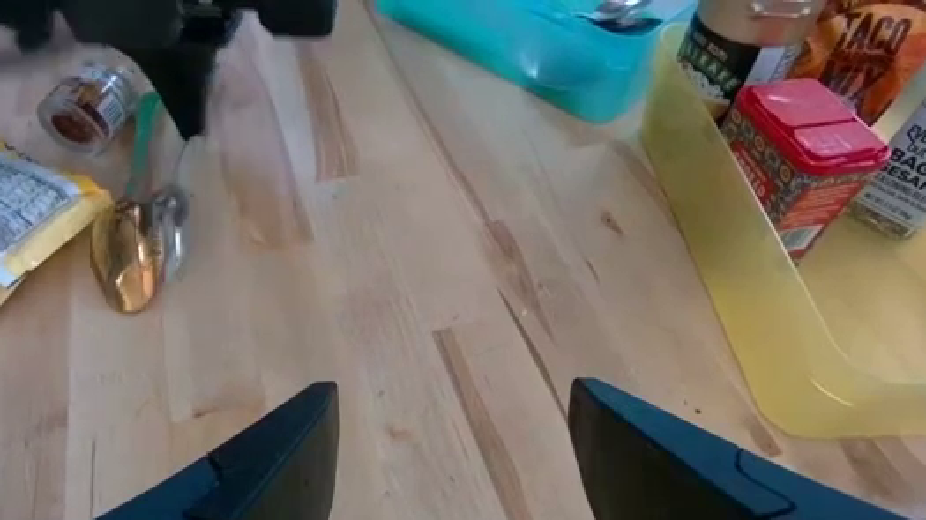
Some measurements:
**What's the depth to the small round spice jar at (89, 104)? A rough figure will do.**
0.35m

